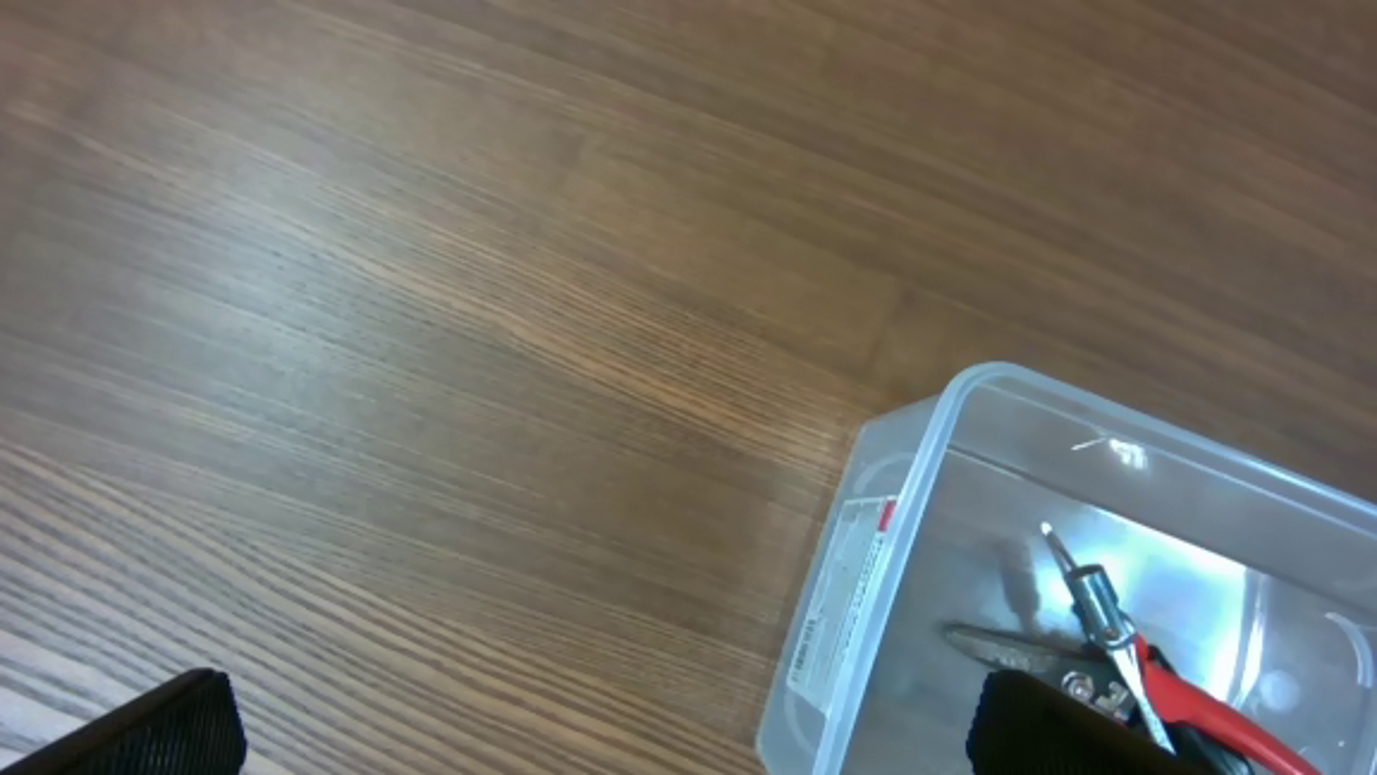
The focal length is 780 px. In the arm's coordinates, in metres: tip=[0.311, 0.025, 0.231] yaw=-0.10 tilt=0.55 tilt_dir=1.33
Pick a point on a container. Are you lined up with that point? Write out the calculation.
Container: pixel (1237, 548)
Spot straight below the gripper: (561, 560)
Offset right in the image ≈ 0.321 m
Offset up in the image ≈ 0.006 m
Image right, in the arm's axes = (cos(yaw), sin(yaw)) = (cos(-0.10), sin(-0.10)) = (0.995, -0.100)
Image up, in the arm's axes = (-sin(yaw), cos(yaw)) = (0.100, 0.995)
Move = offset right * image right + offset up * image up = 0.321 * (0.995, -0.100) + 0.006 * (0.100, 0.995) = (0.320, -0.026) m
Goal = tip + move = (0.311, 0.025) + (0.320, -0.026) = (0.631, -0.001) m
Length of the move = sqrt(0.320^2 + (-0.026)^2) = 0.321 m
Lined up (within 0.02 m)? 0.321 >= 0.02, so no
